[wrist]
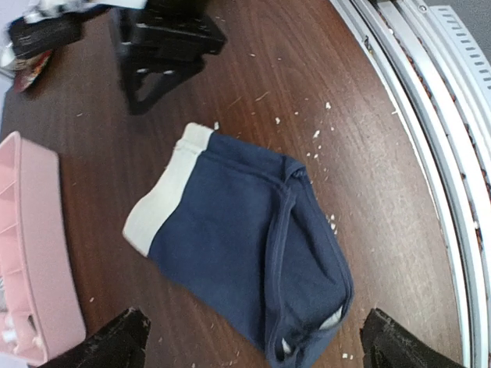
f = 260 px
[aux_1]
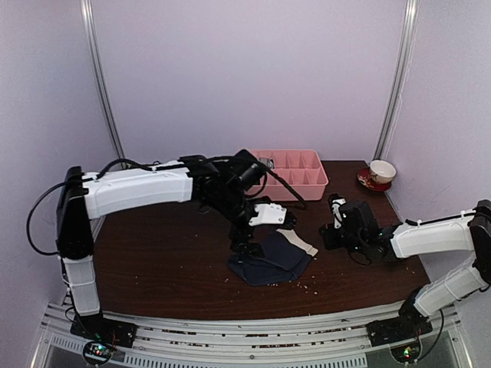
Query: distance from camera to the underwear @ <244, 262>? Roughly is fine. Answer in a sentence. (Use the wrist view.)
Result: The underwear @ <244, 262> sits about 23 centimetres away.
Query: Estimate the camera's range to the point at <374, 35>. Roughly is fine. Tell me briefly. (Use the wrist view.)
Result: Estimated at 25 centimetres.
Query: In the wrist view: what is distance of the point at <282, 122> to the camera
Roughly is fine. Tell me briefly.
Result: Estimated at 26 centimetres.
